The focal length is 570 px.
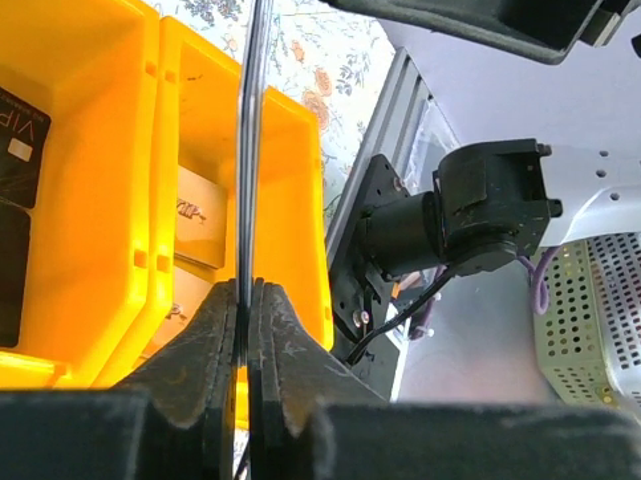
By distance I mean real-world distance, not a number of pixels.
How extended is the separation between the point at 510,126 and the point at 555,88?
0.07 meters

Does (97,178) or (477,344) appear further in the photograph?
(477,344)

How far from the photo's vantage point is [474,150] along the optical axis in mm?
431

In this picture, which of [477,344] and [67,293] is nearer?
[67,293]

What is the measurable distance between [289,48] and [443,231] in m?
0.21

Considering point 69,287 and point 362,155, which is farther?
point 362,155

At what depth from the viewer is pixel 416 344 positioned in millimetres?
542

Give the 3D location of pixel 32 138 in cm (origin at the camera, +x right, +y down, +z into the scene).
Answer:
(-14.1, -5.0, 26.3)

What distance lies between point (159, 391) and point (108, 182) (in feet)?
0.56

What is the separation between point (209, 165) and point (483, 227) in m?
0.20

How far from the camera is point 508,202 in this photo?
16.06 inches

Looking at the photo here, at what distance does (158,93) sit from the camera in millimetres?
238

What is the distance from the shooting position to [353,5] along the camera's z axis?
11.7 cm

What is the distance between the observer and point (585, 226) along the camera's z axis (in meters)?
0.41

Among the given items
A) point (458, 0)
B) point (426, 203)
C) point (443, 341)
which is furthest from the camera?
point (443, 341)

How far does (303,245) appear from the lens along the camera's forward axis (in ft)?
1.02

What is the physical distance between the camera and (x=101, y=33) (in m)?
0.25

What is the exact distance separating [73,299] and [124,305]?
31 mm

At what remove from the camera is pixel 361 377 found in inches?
17.59

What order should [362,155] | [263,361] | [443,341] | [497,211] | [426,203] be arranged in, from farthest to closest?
1. [443,341]
2. [362,155]
3. [426,203]
4. [497,211]
5. [263,361]

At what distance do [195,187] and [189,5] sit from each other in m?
0.15

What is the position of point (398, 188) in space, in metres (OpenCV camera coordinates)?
(0.075, -0.050, 0.571)

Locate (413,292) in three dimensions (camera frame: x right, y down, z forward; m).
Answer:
(0.084, 0.048, 0.544)
